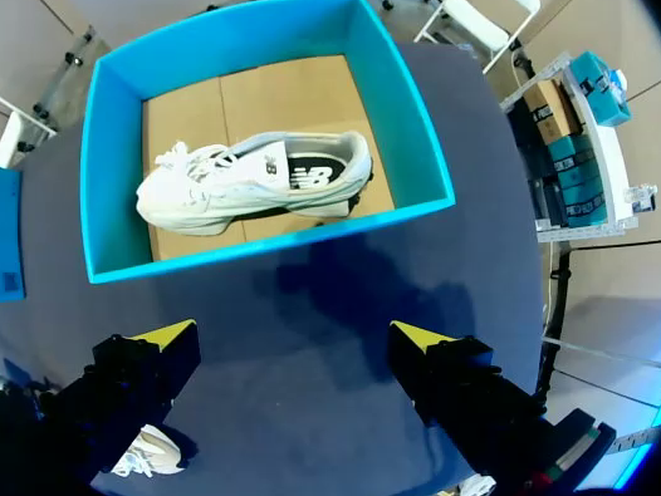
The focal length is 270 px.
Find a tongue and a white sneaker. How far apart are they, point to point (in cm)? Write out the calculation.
Tongue: pixel (264, 166), depth ~ 25.4 cm
White sneaker: pixel (308, 175), depth ~ 31.2 cm
Difference in the image plane ~ 4.6 cm
Depth difference = 31.2 - 25.4 = 5.8 cm
Total distance = sqrt(difference in the image plane**2 + depth difference**2) = sqrt(4.6**2 + 5.8**2) = 7.4 cm
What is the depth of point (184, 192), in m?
0.267
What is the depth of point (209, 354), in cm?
33.9
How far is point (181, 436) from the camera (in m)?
0.324
